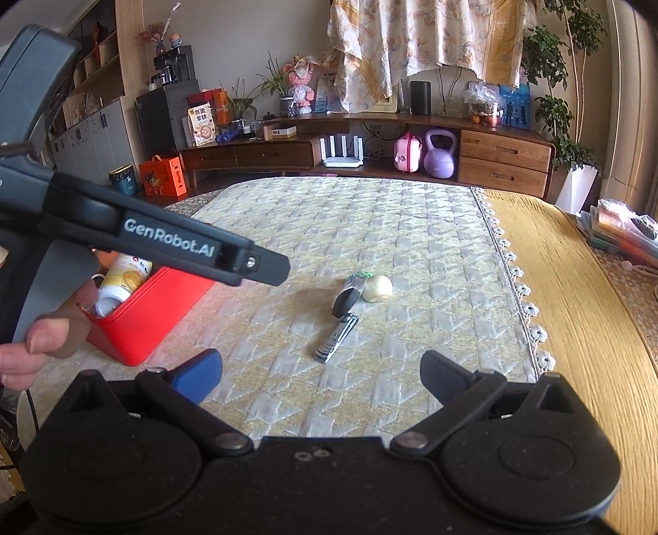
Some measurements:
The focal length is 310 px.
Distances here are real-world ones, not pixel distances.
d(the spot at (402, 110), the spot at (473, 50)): 24.0 inches
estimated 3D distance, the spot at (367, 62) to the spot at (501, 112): 31.9 inches
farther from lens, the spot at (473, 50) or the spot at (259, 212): The spot at (473, 50)
